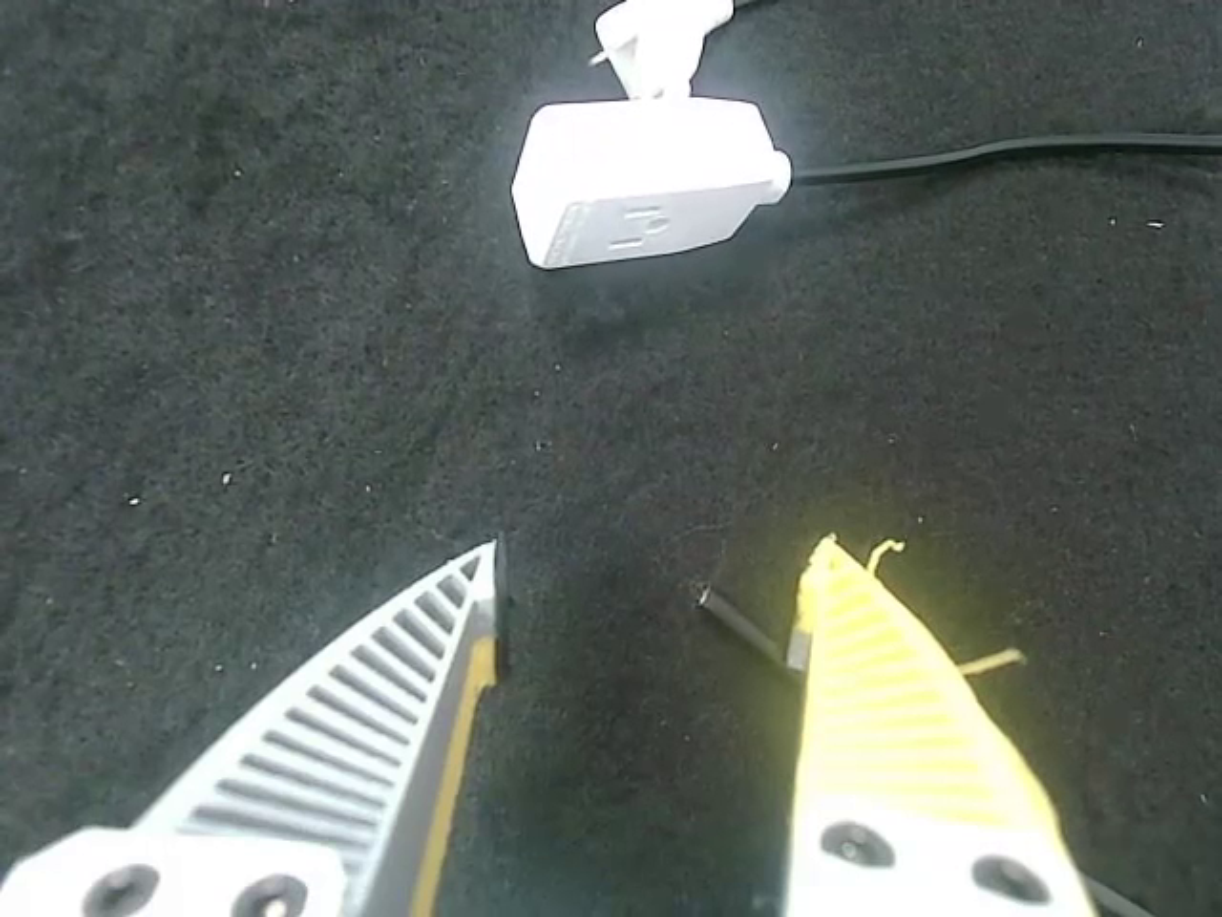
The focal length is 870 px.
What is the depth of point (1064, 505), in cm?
20.1
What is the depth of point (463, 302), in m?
0.191
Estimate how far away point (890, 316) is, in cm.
20.9
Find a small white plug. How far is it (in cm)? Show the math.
Position in the image: (621, 180)
Endpoints: (512, 191), (785, 158)
Size in the image = √((785 − 512)² + (191 − 158)²) = 275 px
Real size ≈ 5.8 cm
Depth = focal length × real size ÷ size in the image = 870 × 5.8 ÷ 275 = 18.3 cm
